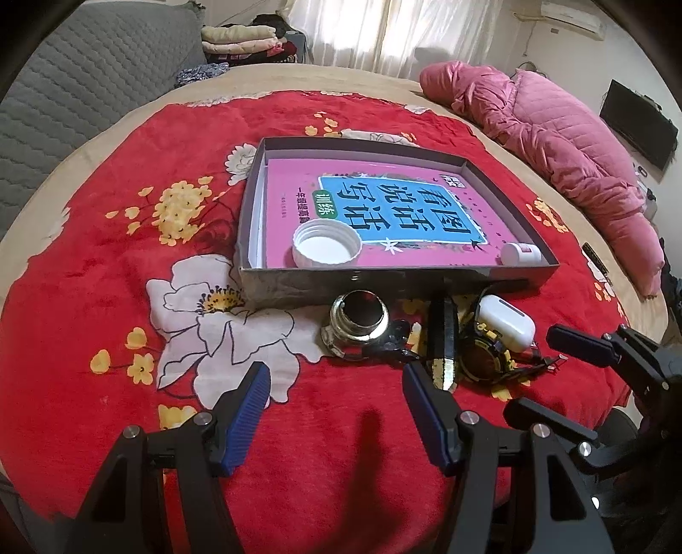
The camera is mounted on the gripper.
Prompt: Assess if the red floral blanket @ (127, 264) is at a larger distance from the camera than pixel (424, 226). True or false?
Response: false

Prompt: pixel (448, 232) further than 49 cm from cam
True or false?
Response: false

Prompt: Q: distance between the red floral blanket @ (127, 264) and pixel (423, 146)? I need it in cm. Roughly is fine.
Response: 49 cm

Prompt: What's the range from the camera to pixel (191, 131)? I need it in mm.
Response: 328 mm

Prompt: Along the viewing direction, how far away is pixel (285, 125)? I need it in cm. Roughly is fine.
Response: 34 cm

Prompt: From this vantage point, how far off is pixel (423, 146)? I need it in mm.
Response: 411 mm

